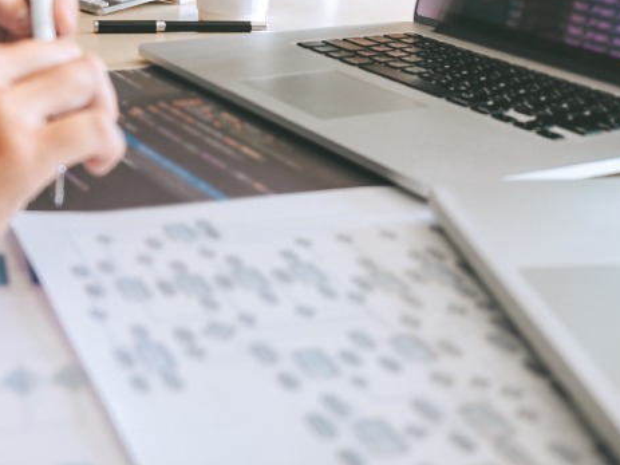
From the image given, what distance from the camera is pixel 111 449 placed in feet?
1.09

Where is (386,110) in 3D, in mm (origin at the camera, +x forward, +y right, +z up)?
(653, 47, 78)

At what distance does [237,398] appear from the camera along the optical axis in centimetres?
36

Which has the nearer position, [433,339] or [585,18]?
[433,339]

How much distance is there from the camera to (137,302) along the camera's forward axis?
16.3 inches

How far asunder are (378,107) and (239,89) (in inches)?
3.7

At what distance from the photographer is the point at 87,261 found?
1.45 feet

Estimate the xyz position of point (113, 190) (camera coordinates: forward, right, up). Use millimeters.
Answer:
(520, -102, 21)

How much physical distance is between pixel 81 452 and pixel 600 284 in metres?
0.22

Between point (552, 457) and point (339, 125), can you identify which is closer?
point (552, 457)

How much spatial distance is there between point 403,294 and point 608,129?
0.27 metres

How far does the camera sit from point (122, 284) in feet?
1.39

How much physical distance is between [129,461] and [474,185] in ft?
0.85

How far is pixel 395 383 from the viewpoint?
14.8 inches

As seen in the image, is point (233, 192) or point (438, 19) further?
point (438, 19)

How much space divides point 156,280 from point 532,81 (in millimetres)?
395

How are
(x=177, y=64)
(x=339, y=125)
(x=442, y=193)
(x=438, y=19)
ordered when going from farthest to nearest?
(x=438, y=19)
(x=177, y=64)
(x=339, y=125)
(x=442, y=193)

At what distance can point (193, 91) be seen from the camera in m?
0.71

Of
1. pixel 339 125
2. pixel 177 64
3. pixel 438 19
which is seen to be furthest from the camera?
pixel 438 19

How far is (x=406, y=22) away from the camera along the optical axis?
36.7 inches

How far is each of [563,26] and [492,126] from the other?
18cm

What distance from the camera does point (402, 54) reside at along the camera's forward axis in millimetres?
790

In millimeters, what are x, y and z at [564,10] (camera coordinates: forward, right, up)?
(768, 184, 164)
